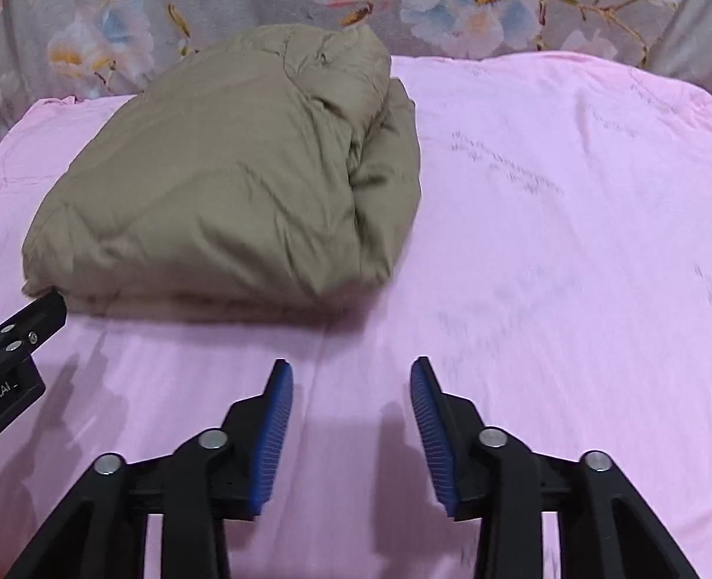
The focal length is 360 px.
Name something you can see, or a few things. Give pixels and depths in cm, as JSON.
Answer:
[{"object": "pink sheet", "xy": [583, 215], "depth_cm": 21.3}]

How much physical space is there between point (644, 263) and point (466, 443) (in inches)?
7.59

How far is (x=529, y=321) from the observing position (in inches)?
6.37

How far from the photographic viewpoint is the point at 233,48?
237 millimetres

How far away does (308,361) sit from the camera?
15.9 centimetres

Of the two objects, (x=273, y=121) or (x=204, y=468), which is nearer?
(x=204, y=468)

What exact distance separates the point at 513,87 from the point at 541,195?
0.833ft

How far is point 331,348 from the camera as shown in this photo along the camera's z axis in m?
0.163

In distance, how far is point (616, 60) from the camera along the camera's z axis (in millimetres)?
394

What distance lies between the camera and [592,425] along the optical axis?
12.0 centimetres

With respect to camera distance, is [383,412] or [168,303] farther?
[168,303]

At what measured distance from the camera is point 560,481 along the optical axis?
0.216 feet

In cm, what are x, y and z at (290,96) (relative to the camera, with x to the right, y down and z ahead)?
(-3.6, -10.7, 18.0)

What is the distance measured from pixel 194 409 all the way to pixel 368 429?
0.250 feet

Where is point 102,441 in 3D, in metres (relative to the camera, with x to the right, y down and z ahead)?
(-0.119, 0.073, 0.131)

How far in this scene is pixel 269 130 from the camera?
0.515 ft

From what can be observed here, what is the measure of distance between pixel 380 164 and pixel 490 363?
105mm

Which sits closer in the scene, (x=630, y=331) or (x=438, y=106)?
(x=630, y=331)
